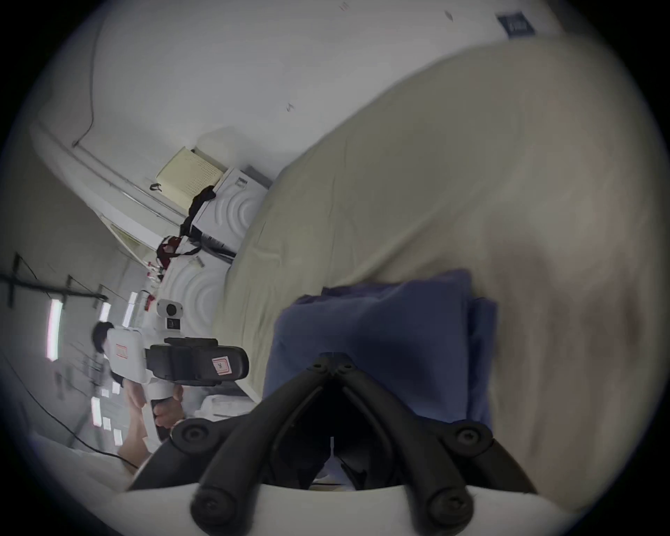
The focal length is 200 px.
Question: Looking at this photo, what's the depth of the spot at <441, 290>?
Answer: 0.119 meters

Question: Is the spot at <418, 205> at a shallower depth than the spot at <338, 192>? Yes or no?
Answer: Yes

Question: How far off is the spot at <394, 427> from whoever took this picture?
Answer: 0.048 meters

